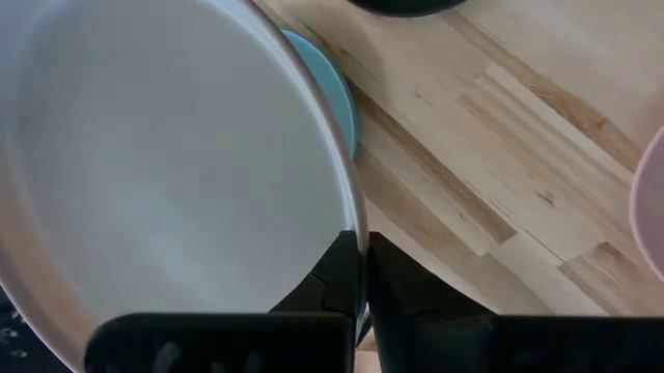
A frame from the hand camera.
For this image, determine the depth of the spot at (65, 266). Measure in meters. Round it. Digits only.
0.16
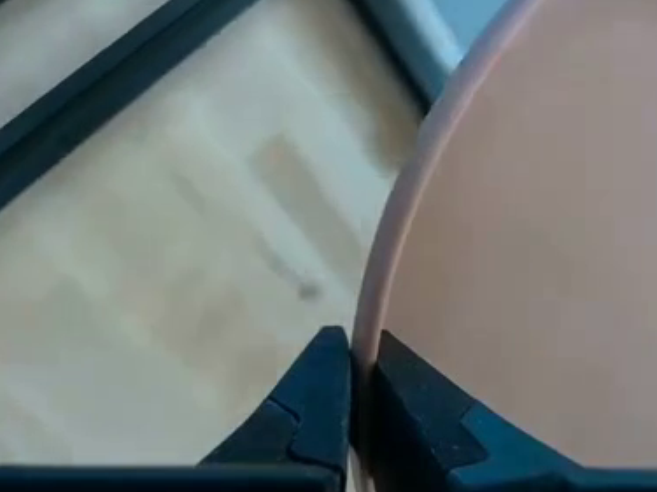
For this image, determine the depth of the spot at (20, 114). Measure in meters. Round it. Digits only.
0.19
